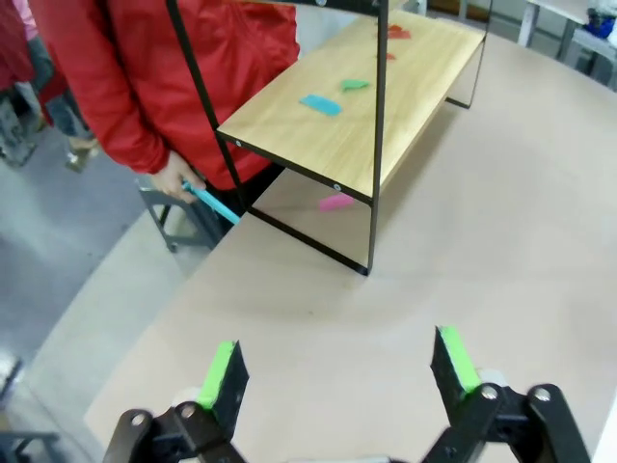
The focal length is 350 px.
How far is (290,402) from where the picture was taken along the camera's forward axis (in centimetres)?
36.7

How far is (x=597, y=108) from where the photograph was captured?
58.1cm

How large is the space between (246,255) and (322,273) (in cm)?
10.9

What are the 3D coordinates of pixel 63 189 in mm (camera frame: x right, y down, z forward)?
(-1678, -323, 1919)

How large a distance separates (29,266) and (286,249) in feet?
6.738

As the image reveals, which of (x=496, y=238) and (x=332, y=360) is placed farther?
(x=496, y=238)

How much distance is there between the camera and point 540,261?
0.420 meters

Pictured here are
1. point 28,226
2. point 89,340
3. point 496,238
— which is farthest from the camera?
point 28,226

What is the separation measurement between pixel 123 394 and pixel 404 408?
35.2 cm

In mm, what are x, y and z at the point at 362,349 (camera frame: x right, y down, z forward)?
(58, 130, 392)

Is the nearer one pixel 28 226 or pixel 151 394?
pixel 151 394

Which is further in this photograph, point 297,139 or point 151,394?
point 151,394

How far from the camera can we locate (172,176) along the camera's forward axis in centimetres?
64.2

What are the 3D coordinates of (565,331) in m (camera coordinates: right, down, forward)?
(0.332, 0.123, 0.365)

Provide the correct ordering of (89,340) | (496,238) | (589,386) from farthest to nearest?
1. (89,340)
2. (496,238)
3. (589,386)

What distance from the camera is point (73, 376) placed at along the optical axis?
4.193ft

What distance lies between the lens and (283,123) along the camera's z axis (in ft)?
1.200

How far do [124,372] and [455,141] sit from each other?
62.1 cm

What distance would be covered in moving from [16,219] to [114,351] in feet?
4.859

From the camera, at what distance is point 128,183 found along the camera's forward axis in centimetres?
183.5

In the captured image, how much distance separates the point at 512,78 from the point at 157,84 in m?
0.725

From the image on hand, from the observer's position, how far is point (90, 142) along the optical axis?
2040mm

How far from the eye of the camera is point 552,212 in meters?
0.459
